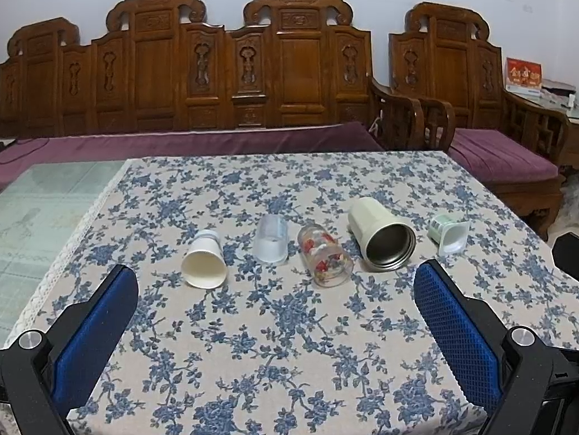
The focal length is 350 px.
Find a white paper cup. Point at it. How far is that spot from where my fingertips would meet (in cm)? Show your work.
Where the fingertips would meet: pixel (276, 258), depth ~ 13.1 cm
White paper cup: pixel (204, 269), depth ~ 49.8 cm
Ahead = object depth - fingertip depth = 49.8 - 13.1 = 36.7 cm
Right of the fingertips ~ -11.0 cm
Down from the fingertips ~ 11.7 cm
Total distance = sqrt(ahead**2 + right**2 + down**2) = sqrt(36.7**2 + (-11.0)**2 + 11.7**2) = 40.1 cm
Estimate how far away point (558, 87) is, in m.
1.545
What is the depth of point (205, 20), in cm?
154.9
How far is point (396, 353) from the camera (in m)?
0.384
